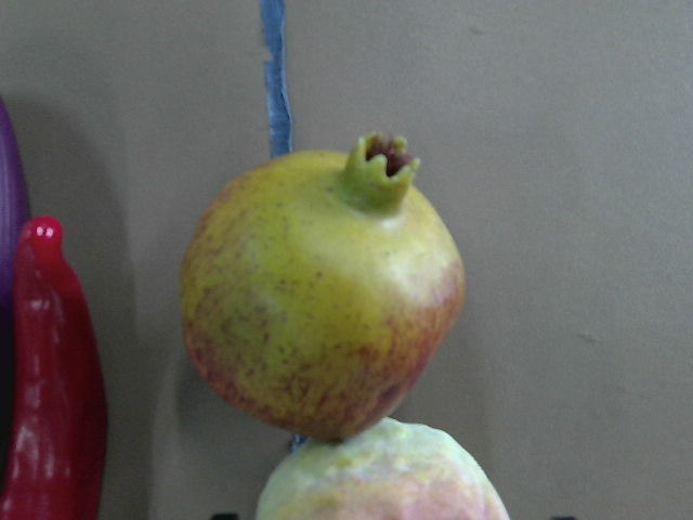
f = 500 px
[request] Find the true width of the fruit seen at [323, 275].
A) 37 mm B) 74 mm
[reply] B) 74 mm
[request] How far away from the viewer does the fruit seen at [323, 275] sit?
A) 51 mm B) 110 mm C) 511 mm D) 238 mm
[reply] B) 110 mm
